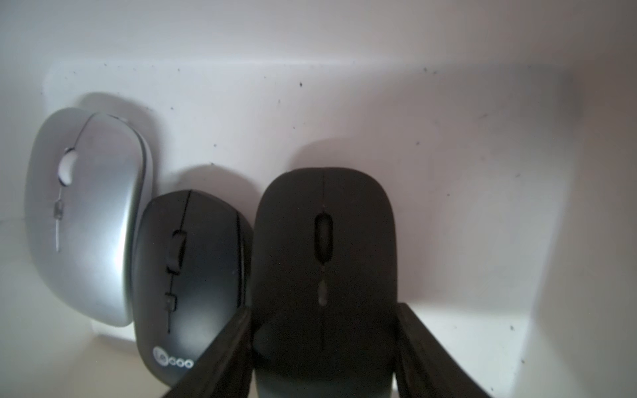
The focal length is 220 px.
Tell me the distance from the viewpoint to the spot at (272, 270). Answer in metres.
0.084 m
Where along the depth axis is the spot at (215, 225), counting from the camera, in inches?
3.8 in
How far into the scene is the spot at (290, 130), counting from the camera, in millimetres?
104 mm
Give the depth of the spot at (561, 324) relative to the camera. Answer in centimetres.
9.0 cm
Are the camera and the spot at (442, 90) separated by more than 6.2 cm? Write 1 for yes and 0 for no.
1
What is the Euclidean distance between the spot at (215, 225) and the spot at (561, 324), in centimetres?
14.8 cm
